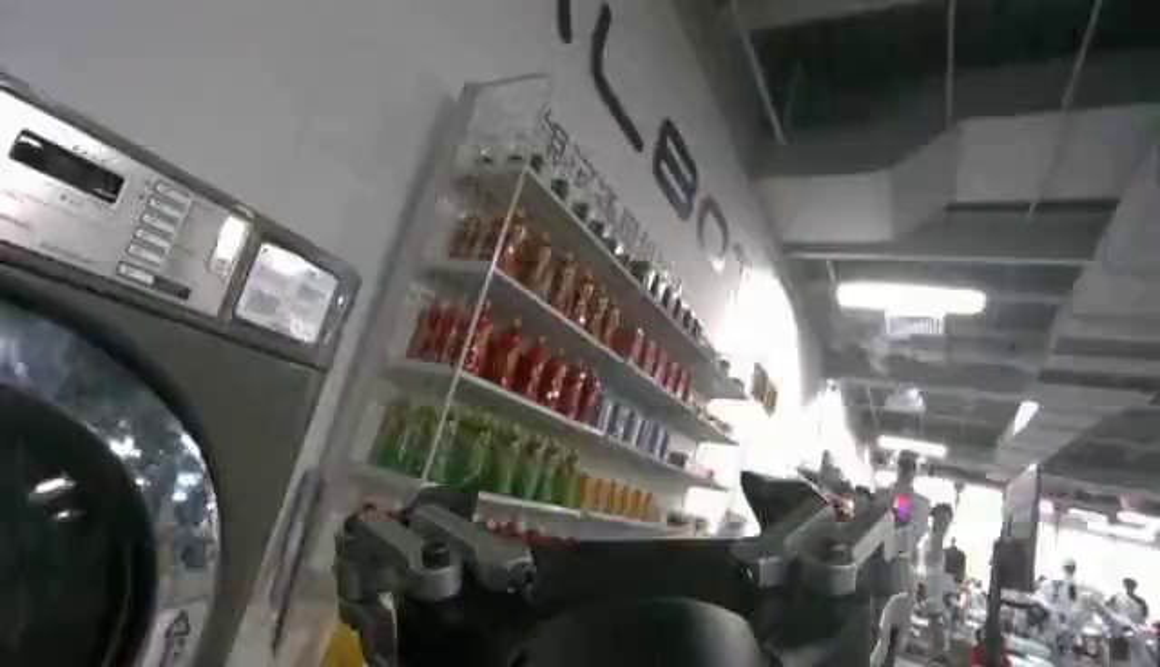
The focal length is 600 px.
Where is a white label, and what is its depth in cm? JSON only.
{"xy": [287, 292], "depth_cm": 66.7}
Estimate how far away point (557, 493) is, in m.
2.244
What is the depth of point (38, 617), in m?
0.544
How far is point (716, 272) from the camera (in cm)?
435.5
